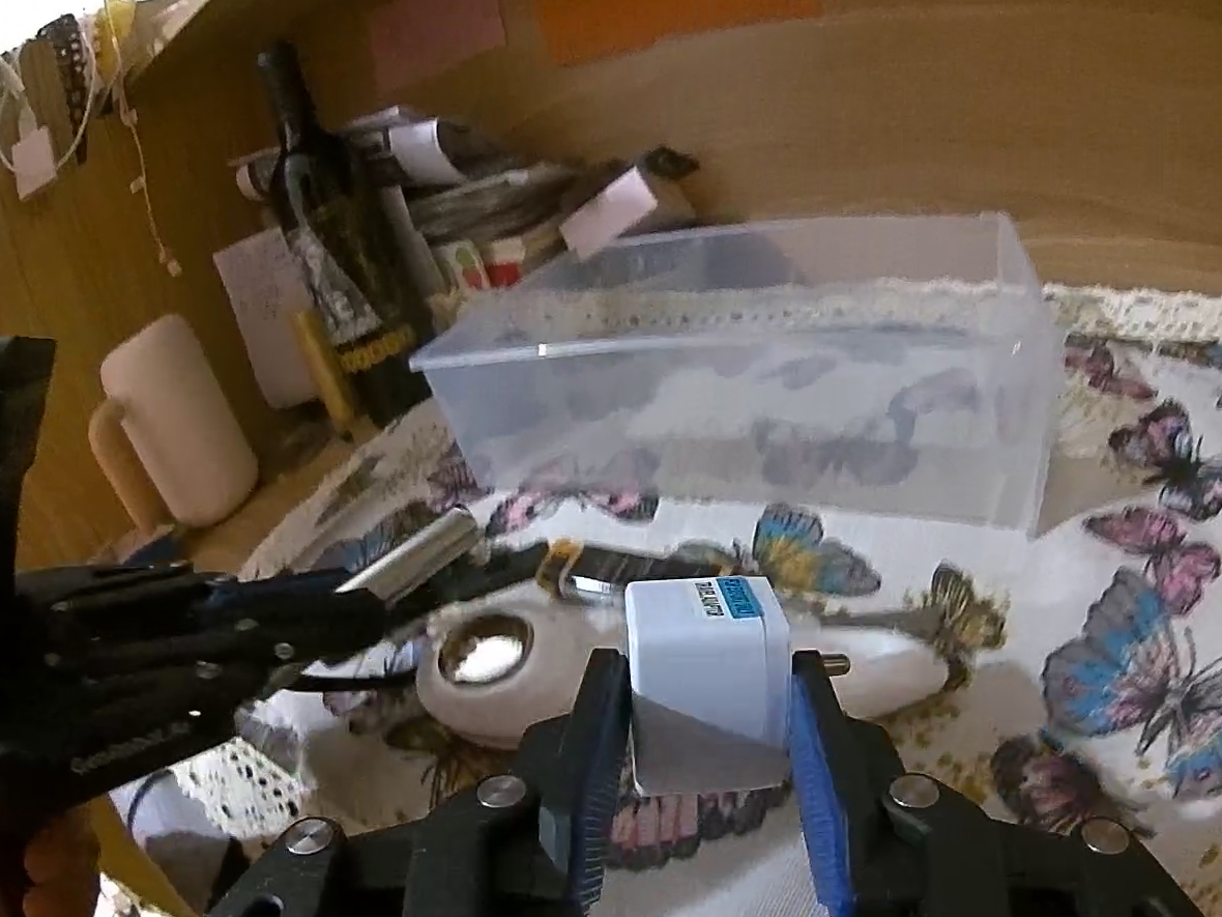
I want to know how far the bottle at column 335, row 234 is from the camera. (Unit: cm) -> Roughly 33.0 centimetres.
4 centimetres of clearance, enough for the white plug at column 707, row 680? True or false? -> True.
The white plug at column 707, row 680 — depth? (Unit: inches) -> Roughly 4.3 inches.
